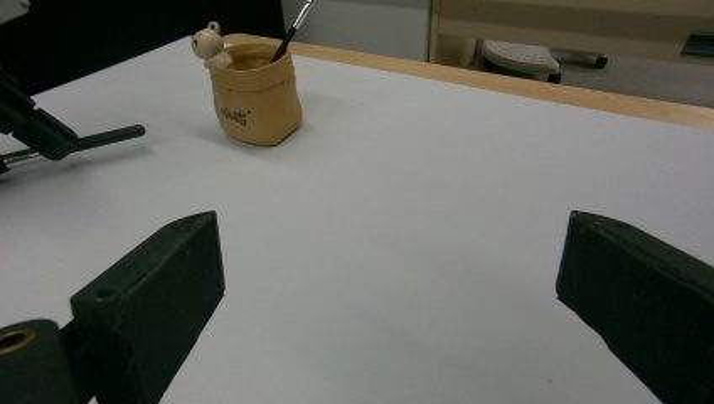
1. How far away does the surface at <34, 276> sit from the point where this was shot?
9.9 inches
2. Less than 50 inches from the camera: is that where the surface at <652, 66> is? Return a boolean.
false
3. From this vantage point, how far off is the surface at <428, 310>?
8.4 inches
4. Between the surface at <312, 239> and the surface at <612, 191>, what's the distance?
9.1 inches
5. What is the distance between the surface at <450, 211> and the surface at <34, 276>, measured point to point?
11.7 inches
6. Straight-line distance, the surface at <428, 310> to the surface at <652, 66>?
89.7 inches
7. Along the viewing direction, how far away is the surface at <612, 191>?
11.0 inches
8. How far is the surface at <312, 239> from where the picture was taken?
10.3 inches
